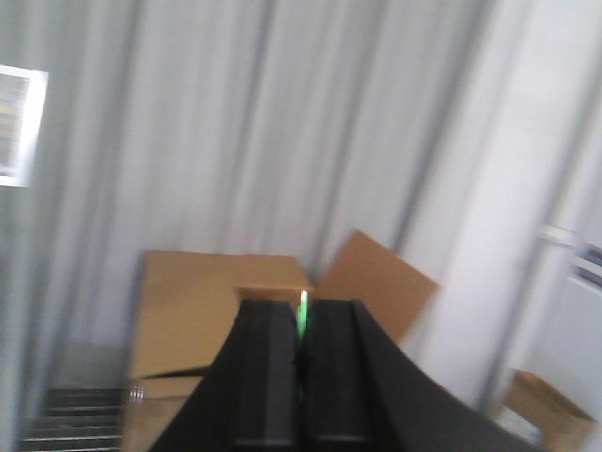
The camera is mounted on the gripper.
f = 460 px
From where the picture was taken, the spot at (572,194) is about 1.64 metres away.
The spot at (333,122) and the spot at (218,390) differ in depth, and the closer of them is the spot at (218,390).
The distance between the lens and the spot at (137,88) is 1.13 metres.
